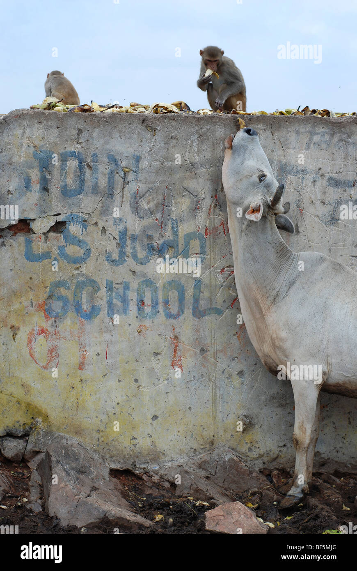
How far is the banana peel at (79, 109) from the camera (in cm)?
468.0
